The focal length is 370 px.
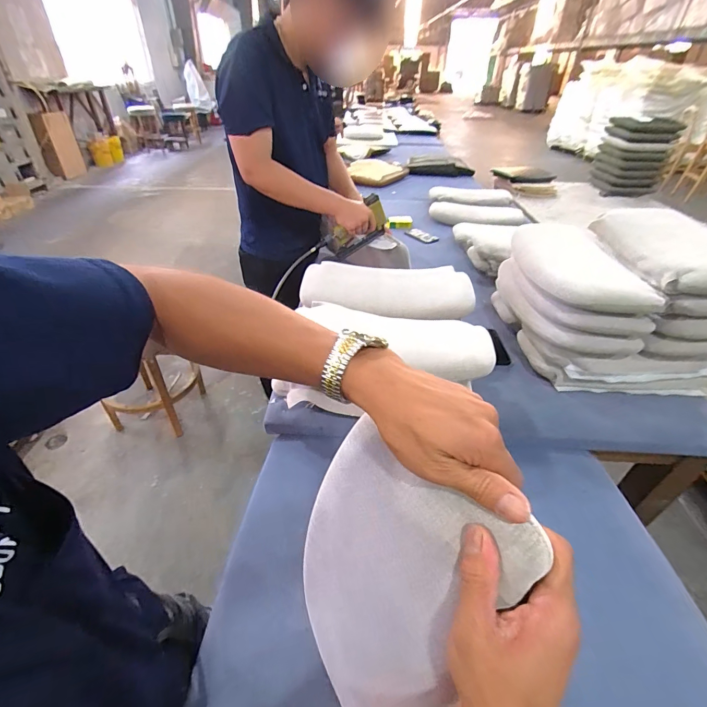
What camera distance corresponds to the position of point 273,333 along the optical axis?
0.30 meters

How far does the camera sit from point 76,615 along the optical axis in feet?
0.76

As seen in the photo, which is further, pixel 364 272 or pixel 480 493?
pixel 364 272

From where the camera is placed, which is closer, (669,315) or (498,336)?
(669,315)

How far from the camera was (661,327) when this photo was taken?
823 millimetres

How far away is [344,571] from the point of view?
36.4 centimetres

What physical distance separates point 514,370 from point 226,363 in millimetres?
847

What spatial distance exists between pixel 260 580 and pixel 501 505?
0.54 m

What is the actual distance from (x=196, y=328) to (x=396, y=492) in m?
0.21

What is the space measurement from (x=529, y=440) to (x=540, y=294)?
0.34m

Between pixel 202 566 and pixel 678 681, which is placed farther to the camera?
pixel 202 566

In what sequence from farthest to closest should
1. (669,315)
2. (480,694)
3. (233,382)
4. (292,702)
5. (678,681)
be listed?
(233,382), (669,315), (678,681), (292,702), (480,694)

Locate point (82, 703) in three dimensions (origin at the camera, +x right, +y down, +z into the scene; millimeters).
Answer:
(-166, 213, 220)

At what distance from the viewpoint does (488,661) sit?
21.5 centimetres

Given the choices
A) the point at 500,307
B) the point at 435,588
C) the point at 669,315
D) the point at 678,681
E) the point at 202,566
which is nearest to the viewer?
the point at 435,588

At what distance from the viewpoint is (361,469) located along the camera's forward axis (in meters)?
0.34

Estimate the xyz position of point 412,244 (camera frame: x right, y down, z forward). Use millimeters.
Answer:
(273, -501, 1740)

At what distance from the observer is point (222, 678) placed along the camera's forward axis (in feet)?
1.65

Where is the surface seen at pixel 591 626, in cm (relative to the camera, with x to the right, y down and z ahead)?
(43.1, 49.4, 67.6)

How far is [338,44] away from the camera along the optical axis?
1480mm

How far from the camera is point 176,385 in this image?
2154 millimetres

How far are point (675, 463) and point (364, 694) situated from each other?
0.94 metres

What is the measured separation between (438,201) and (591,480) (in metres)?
1.62
